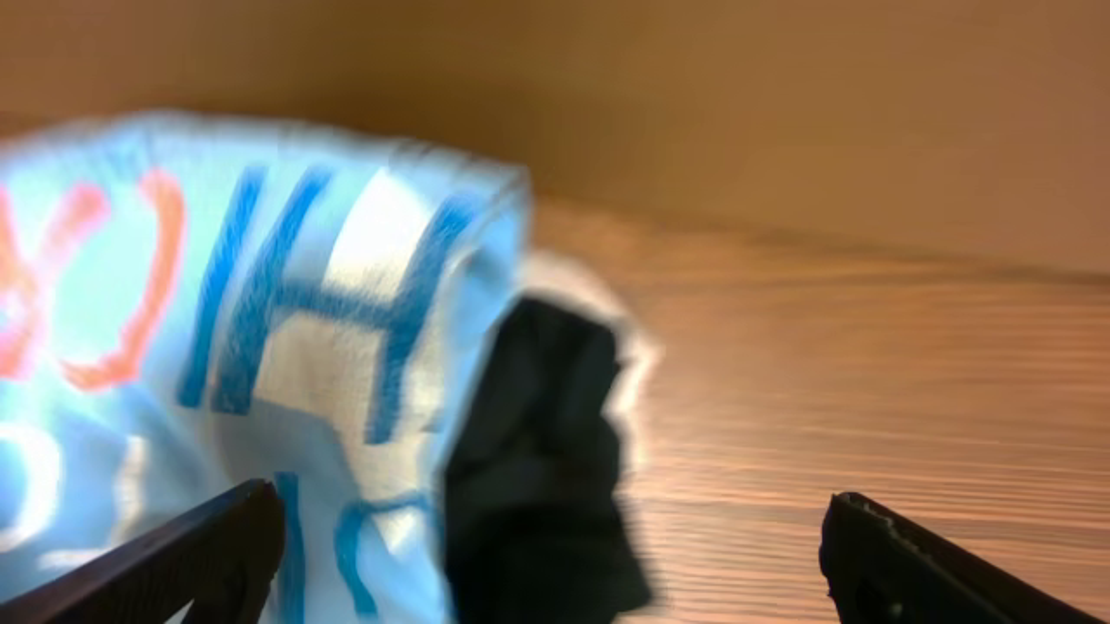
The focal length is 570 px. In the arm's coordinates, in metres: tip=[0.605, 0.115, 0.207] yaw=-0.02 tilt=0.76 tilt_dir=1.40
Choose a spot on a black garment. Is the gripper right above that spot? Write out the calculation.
Black garment: pixel (541, 560)
Where the gripper would land: (512, 497)
Gap right in the picture ≈ 0.010 m
Gap up in the picture ≈ -0.020 m
Picture right, in the arm's axes = (cos(yaw), sin(yaw)) = (cos(-0.02), sin(-0.02)) = (1.000, -0.020)
Picture up, in the arm's axes = (-sin(yaw), cos(yaw)) = (0.020, 1.000)
Move = gap right × picture right + gap up × picture up = 0.010 × (1.000, -0.020) + (-0.020) × (0.020, 1.000) = (0.010, -0.020) m
Target = tip + move = (0.605, 0.115) + (0.010, -0.020) = (0.615, 0.095) m
Length of the move = √(0.010² + (-0.020)²) = 0.022 m
Lined up (within 0.02 m)? 0.022 ≥ 0.02, so no
